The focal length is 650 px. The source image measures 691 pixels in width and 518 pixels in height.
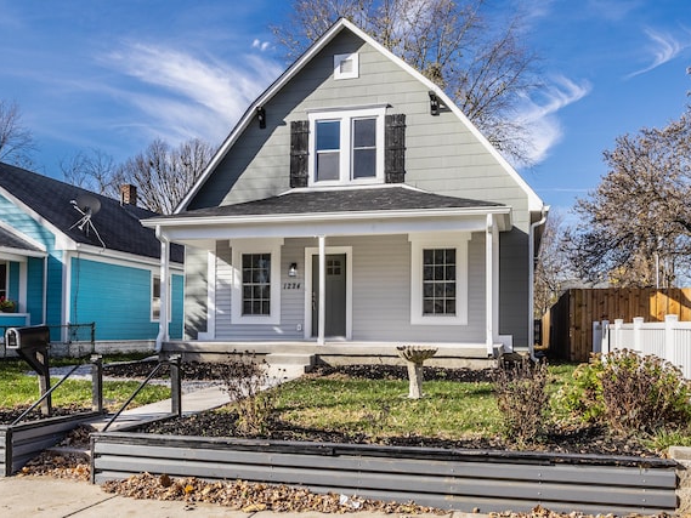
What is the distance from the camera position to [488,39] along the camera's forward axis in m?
26.4

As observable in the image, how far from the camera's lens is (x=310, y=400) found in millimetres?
8116

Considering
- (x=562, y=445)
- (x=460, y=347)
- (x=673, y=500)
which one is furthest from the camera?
(x=460, y=347)

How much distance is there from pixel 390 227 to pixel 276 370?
337cm

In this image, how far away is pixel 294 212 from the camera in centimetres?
1242

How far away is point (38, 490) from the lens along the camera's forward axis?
5469 mm

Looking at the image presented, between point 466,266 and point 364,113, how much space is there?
13.2 ft

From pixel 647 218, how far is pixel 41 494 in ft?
54.8

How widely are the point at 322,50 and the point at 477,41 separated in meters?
14.0

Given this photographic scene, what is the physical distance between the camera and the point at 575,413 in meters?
6.85

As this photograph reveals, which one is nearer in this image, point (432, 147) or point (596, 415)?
point (596, 415)

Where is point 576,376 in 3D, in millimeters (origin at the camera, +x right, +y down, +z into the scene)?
(2446, 1249, 6894)

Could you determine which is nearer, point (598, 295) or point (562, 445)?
point (562, 445)

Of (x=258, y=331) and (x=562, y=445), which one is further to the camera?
(x=258, y=331)

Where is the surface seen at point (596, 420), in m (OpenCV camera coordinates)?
(2.49, 1.60, 6.45)

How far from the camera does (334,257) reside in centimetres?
1426

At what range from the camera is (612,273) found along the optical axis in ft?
103

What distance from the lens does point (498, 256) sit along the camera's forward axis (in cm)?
1327

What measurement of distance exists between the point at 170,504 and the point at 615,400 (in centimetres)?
395

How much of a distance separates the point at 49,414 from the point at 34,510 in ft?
7.66

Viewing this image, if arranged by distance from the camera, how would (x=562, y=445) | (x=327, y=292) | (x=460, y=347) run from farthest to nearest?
(x=327, y=292)
(x=460, y=347)
(x=562, y=445)

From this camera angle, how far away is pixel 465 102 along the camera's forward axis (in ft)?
87.2

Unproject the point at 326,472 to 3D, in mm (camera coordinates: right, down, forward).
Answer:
(-154, 1697, 5156)
